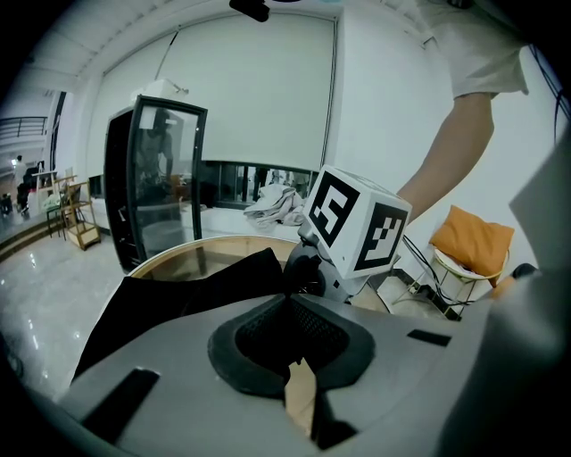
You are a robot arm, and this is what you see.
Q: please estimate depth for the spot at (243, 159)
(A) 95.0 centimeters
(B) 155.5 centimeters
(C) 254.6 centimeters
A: (A) 95.0 centimeters
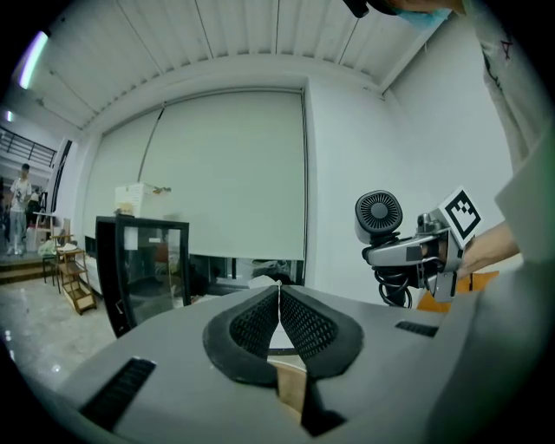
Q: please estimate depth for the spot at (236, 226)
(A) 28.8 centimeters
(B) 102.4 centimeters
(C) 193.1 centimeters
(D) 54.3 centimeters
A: (B) 102.4 centimeters
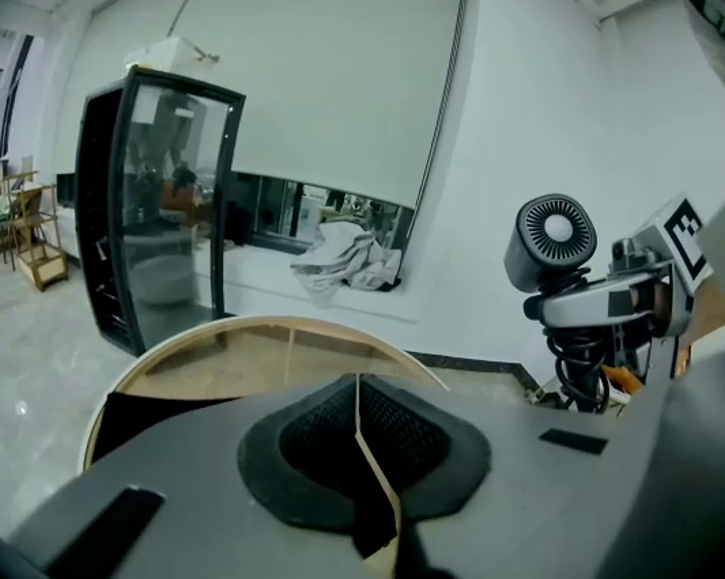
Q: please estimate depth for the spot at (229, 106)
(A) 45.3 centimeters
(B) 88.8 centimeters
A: (A) 45.3 centimeters
